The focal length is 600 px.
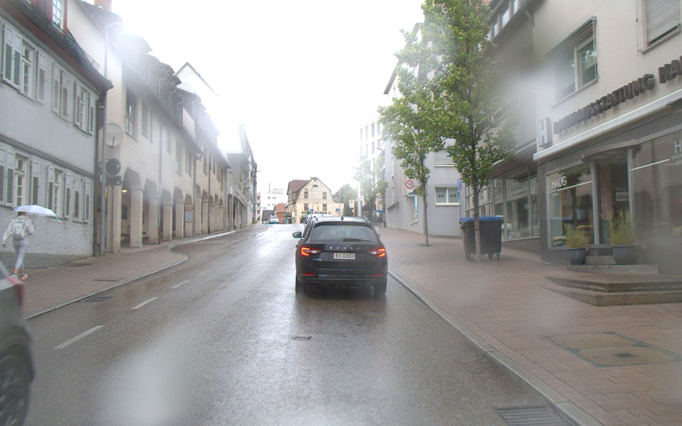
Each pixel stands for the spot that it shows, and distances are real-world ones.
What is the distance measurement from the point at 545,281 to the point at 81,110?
15.7 m

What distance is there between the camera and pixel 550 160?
56.7ft

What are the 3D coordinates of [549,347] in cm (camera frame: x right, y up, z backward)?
(234, -144, -673)

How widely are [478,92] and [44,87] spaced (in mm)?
12615

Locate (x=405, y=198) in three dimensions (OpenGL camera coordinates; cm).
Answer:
(568, 120, -5273)

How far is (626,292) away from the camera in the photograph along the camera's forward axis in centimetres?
987

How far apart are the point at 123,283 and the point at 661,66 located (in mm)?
12758

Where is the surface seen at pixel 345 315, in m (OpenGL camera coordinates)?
(0.08, -1.59, -9.76)

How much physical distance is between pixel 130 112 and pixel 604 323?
23.3 meters

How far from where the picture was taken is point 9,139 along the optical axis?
15.3 m

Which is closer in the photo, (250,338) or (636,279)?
(250,338)

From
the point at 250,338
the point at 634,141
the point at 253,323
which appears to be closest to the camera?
the point at 250,338

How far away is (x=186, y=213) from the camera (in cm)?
4200

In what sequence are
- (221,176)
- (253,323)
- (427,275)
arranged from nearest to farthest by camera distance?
1. (253,323)
2. (427,275)
3. (221,176)

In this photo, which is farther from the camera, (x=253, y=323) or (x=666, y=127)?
(x=666, y=127)

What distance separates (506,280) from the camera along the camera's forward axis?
42.4ft

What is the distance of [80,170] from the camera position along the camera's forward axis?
20.2m

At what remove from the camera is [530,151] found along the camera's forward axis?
20.4 m

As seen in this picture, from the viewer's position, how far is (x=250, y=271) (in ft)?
54.5

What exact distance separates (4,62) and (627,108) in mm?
14867

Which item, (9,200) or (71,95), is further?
(71,95)

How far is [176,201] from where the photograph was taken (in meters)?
38.7

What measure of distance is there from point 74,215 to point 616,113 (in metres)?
16.3
